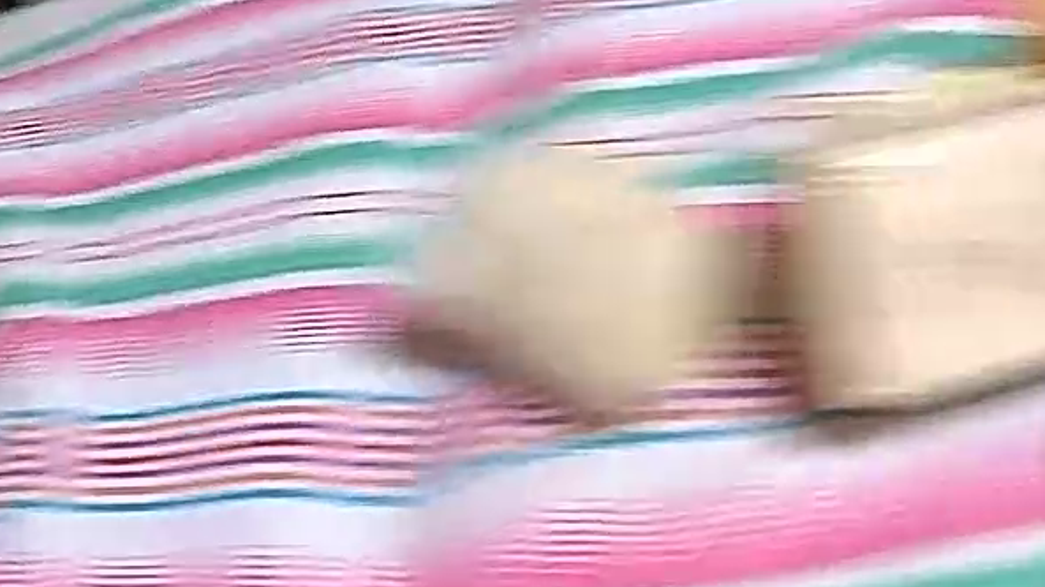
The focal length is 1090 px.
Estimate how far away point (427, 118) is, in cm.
36.0
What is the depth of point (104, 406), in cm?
30.1
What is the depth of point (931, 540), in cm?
21.0
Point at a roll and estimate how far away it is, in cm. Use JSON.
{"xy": [571, 277], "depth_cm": 23.5}
